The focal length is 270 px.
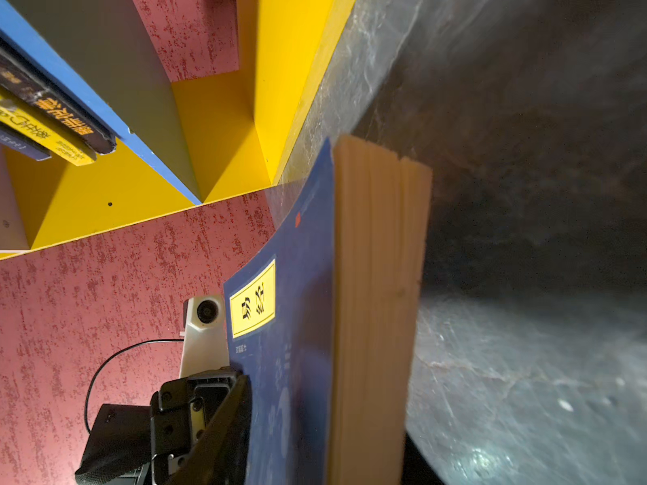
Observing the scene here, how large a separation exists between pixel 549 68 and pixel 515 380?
0.095 metres

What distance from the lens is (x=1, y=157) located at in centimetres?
35.9

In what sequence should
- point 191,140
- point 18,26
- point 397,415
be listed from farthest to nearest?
point 191,140 > point 18,26 > point 397,415

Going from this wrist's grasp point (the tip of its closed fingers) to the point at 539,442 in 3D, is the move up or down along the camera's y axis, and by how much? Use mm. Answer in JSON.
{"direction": "down", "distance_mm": 18}

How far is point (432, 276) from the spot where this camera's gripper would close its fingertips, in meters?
0.080

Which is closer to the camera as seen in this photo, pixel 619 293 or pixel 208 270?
pixel 619 293

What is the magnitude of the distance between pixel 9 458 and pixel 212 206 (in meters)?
0.689

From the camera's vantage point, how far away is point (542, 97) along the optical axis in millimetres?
73

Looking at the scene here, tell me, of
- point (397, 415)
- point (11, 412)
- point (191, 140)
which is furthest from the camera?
point (11, 412)

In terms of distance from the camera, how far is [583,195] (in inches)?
2.79

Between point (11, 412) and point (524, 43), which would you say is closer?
point (524, 43)

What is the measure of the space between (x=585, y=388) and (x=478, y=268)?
41mm

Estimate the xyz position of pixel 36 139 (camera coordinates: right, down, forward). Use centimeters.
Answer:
(-15.1, -5.1, 12.9)

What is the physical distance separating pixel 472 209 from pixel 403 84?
0.185 ft

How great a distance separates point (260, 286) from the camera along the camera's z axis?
0.161m

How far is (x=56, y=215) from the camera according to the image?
38.4 centimetres

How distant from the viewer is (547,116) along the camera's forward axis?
2.86 inches

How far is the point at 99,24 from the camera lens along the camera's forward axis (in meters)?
0.158

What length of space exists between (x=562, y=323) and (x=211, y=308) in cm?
27.1

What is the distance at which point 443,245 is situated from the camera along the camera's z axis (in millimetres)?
122

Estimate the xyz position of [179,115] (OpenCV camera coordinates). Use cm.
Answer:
(-24.2, -19.9, 43.3)

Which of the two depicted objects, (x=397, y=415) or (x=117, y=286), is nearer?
(x=397, y=415)

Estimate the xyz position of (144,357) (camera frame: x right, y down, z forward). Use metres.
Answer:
(-0.442, 0.267, 0.642)

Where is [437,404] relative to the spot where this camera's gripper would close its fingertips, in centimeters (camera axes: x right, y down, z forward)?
(7.3, 3.8, 6.8)

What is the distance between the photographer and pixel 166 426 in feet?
0.233

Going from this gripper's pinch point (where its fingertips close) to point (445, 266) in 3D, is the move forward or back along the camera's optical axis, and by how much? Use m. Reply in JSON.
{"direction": "forward", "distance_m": 0.030}

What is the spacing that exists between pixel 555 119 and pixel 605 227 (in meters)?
0.027
